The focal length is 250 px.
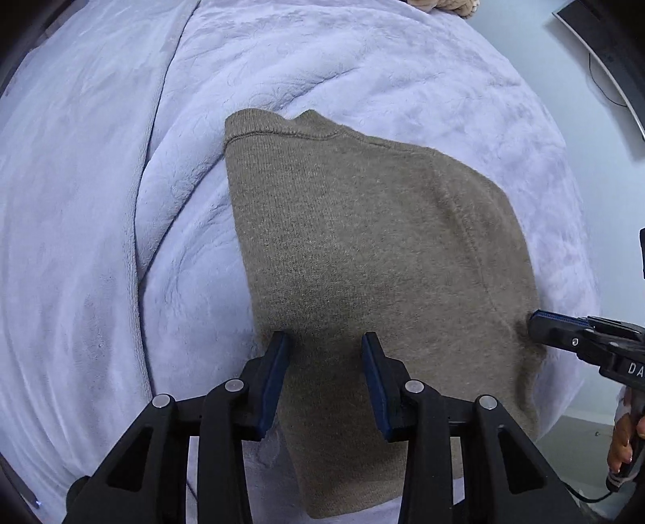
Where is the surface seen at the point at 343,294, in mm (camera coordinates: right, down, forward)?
(10, 9, 130)

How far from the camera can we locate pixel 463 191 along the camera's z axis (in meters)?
0.162

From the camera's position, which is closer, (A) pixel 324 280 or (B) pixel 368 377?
(B) pixel 368 377

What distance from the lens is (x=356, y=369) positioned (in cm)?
12.4

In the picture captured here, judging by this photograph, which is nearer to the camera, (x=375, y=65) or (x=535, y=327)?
(x=535, y=327)

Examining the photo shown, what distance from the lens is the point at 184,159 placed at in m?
0.150

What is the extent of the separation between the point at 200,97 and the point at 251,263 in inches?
6.53

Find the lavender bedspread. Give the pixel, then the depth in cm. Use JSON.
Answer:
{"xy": [120, 201], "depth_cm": 13.5}

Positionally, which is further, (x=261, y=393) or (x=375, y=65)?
(x=375, y=65)

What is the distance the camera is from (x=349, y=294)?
0.429ft

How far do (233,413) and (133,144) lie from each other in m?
0.213

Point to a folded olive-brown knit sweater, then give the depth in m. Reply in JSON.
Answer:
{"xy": [363, 250], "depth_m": 0.137}

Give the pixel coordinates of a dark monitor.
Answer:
(605, 40)

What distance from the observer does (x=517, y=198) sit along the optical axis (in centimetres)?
23.2

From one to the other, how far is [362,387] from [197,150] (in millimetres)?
194

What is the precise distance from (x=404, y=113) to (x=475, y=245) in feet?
0.492

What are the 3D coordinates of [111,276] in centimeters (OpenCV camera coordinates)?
(-15.0, 0.1, 12.8)

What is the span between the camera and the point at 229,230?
0.520 feet

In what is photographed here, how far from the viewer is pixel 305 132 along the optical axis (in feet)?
0.483

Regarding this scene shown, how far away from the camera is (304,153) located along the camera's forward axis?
14.4 centimetres
